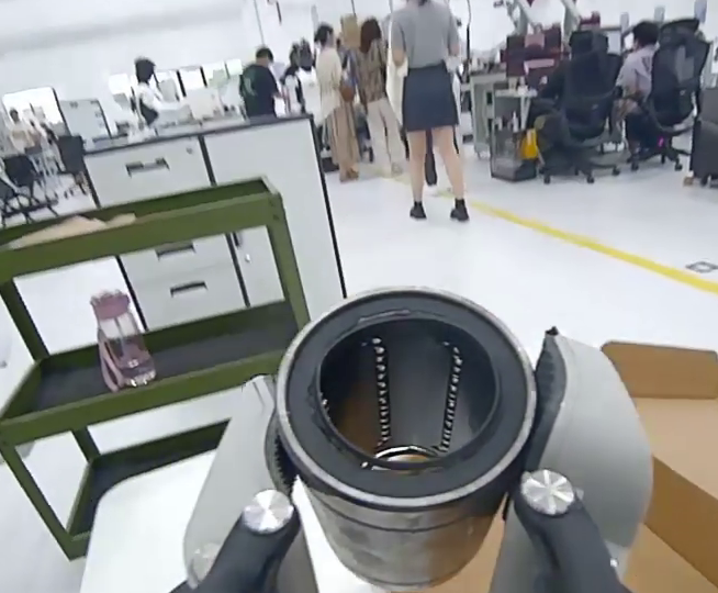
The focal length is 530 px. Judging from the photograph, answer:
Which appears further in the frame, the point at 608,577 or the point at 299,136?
the point at 299,136

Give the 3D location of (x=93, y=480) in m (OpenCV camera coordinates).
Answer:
(-0.694, 0.478, 1.379)

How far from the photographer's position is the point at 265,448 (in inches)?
3.99

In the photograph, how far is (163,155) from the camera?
1934 millimetres

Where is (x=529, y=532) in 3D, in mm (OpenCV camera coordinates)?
(27, 38, 77)

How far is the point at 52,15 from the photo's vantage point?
592.2 centimetres

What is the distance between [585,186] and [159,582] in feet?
12.976

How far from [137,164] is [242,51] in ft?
15.805

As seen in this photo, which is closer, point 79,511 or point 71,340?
point 79,511

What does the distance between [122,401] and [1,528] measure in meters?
0.838

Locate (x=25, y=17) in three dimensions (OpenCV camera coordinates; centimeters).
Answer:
(-332.0, -275.8, 589.3)

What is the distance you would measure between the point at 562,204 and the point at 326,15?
325.4 centimetres

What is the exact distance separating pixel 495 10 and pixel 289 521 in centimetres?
696.6

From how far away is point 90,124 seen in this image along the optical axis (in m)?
5.980

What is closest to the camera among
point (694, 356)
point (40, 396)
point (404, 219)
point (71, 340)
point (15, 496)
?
point (694, 356)

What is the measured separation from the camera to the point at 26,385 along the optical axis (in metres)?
1.245

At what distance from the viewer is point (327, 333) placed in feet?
0.374

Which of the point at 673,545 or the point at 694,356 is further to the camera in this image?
the point at 694,356

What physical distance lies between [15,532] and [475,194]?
11.785ft

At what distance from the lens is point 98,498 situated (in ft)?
4.323

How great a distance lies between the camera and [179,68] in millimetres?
6146

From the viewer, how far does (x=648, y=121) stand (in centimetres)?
401.9

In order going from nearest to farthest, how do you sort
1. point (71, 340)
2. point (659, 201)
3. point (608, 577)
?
point (608, 577)
point (71, 340)
point (659, 201)
